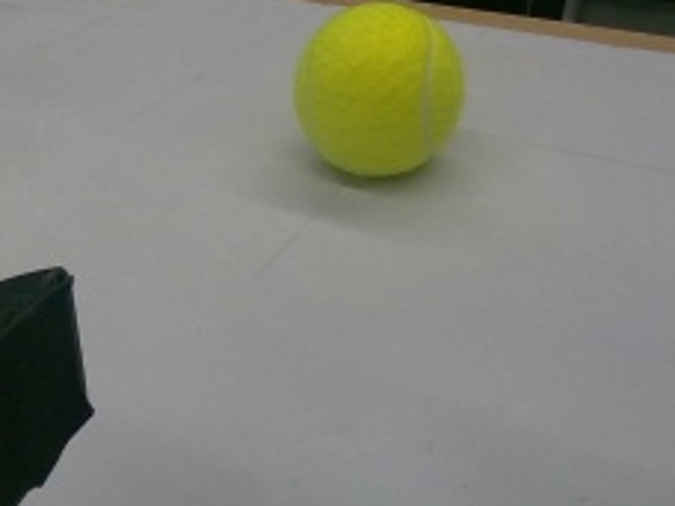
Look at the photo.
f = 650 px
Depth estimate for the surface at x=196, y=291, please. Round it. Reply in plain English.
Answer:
The photo places the surface at x=196, y=291 at a depth of 8 inches.
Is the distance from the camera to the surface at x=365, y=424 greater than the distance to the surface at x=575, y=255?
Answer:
no
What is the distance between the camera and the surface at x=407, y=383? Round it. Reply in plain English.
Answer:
The estimated depth of the surface at x=407, y=383 from the camera is 7 inches.
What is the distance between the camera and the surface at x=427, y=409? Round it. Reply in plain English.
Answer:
The photo places the surface at x=427, y=409 at a depth of 7 inches.
